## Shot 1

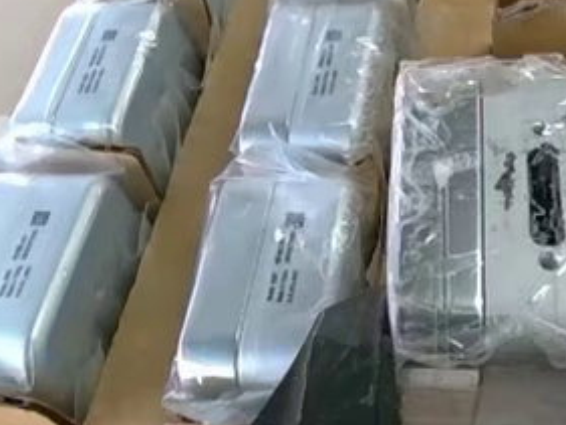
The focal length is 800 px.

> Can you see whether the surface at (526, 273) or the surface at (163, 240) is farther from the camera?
the surface at (163, 240)
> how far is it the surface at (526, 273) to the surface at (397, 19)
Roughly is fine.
roughly 0.09 meters
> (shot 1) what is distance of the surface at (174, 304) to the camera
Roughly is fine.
roughly 0.14 meters
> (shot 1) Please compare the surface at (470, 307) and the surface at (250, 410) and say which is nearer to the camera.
the surface at (470, 307)
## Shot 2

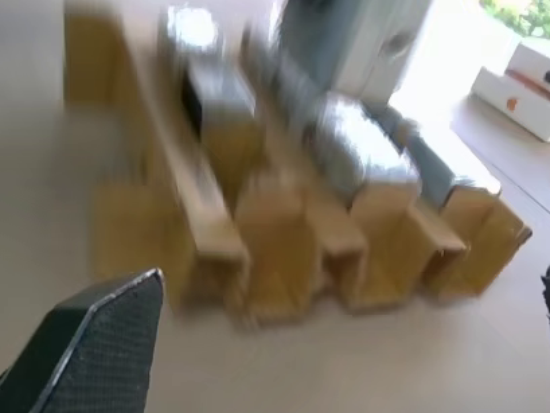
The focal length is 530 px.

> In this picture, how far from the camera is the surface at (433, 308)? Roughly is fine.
roughly 0.22 meters
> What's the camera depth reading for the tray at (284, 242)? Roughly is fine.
roughly 0.20 meters
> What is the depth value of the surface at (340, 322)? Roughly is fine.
roughly 0.20 meters
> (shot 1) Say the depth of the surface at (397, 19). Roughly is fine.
roughly 0.16 meters
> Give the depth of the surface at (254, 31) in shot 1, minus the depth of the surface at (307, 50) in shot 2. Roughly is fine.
-0.07 meters
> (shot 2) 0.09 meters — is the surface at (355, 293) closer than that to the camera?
no
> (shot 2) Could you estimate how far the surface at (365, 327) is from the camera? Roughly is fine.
roughly 0.20 meters
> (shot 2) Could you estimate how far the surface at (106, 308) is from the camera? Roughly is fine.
roughly 0.08 meters
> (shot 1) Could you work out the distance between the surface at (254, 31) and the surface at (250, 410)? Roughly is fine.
roughly 0.10 meters
